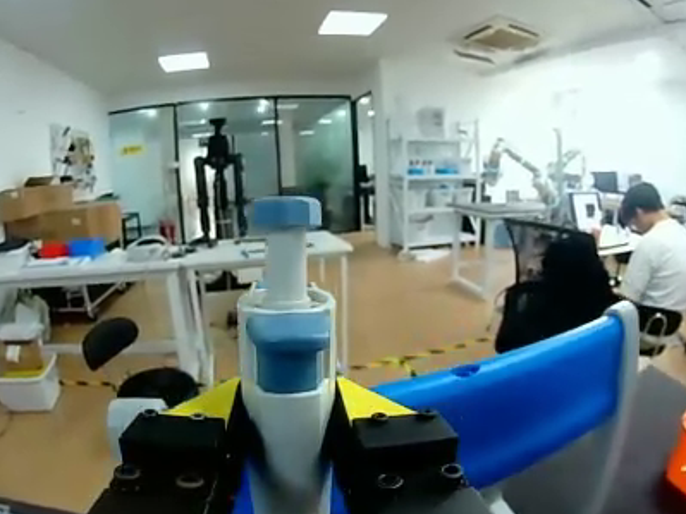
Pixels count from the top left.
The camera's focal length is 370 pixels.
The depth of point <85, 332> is 228.2 centimeters.
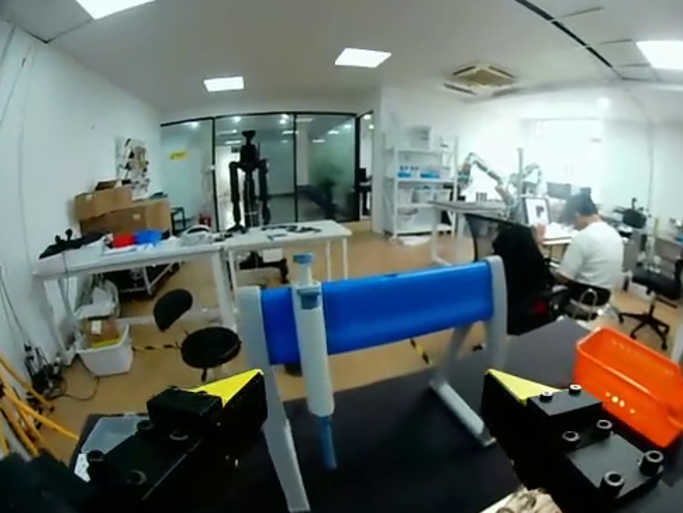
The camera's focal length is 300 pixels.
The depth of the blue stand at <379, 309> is 28.8 centimeters.
